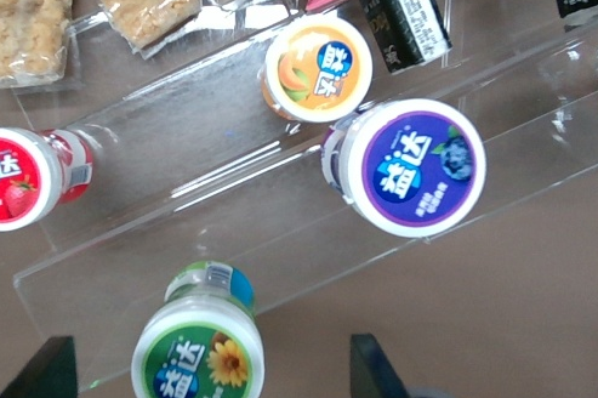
Q1. how much to move the arm left or right and up or down so it lines up with the green label
A. left by 1.0 cm; up by 2.6 cm
B. left by 1.0 cm; down by 2.6 cm
A1. B. left by 1.0 cm; down by 2.6 cm

